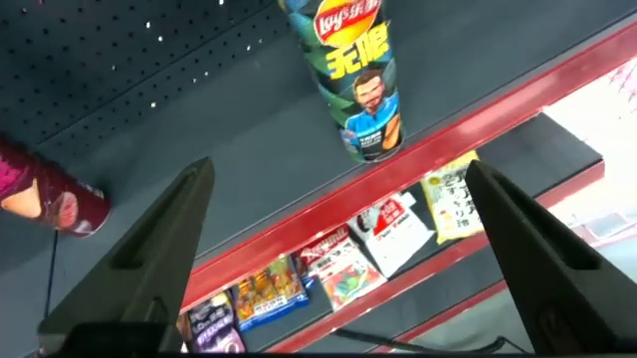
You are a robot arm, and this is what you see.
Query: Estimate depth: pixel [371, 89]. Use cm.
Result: I'd estimate 25.7 centimetres.
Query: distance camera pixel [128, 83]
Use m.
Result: Close to 0.475 metres.
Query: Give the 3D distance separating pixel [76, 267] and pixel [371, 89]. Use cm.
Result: Around 41.5 centimetres, point to point.
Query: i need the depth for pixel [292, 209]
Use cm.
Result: Roughly 34.0 centimetres from the viewpoint.
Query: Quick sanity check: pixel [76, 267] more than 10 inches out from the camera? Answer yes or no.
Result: yes
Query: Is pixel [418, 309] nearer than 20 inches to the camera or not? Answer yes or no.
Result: no
